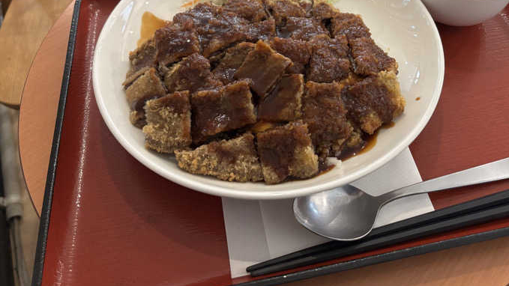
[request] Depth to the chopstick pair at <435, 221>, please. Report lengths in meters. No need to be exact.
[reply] 0.39 m
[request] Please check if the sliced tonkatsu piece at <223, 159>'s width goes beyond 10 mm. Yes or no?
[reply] yes
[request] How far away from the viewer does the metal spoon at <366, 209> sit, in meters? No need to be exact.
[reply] 0.40 m
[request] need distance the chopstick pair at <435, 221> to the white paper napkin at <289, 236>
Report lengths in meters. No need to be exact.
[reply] 0.09 m
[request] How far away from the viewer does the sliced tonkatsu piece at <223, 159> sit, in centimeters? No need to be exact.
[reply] 40 cm
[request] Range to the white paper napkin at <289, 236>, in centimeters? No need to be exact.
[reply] 39 cm
